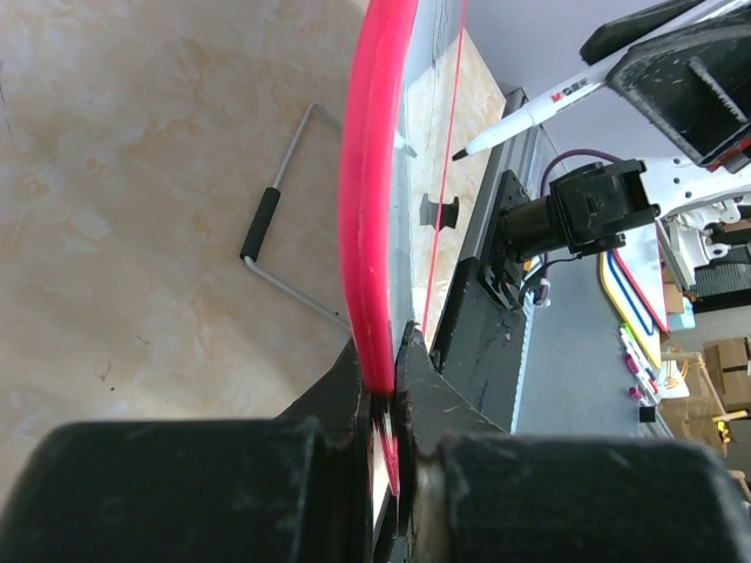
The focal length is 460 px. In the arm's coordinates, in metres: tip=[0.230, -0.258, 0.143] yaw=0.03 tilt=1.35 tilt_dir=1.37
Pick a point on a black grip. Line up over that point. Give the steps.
Black grip: at (264, 214)
Where the gripper would land: (202, 386)
Error right in the image ≈ 0.022 m
Error up in the image ≈ 0.111 m
Image right, in the arm's axes = (cos(yaw), sin(yaw)) = (cos(0.03), sin(0.03)) = (1.000, 0.030)
Image up, in the arm's axes = (-sin(yaw), cos(yaw)) = (-0.030, 1.000)
Move = error right × image right + error up × image up = 0.022 × (1.000, 0.030) + 0.111 × (-0.030, 1.000) = (0.019, 0.112) m
Target = tip + move = (0.230, -0.258) + (0.019, 0.112) = (0.249, -0.146) m
Length of the move = √(0.019² + 0.112²) = 0.114 m
Lined up before moving (within 0.02 m)? 0.114 ≥ 0.02, so no
